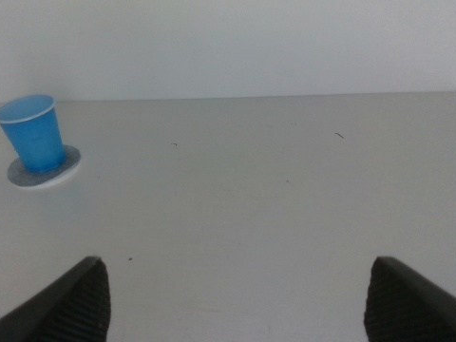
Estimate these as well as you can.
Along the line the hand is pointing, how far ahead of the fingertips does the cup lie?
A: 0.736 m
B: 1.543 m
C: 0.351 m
C
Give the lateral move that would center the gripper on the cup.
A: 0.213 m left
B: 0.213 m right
A
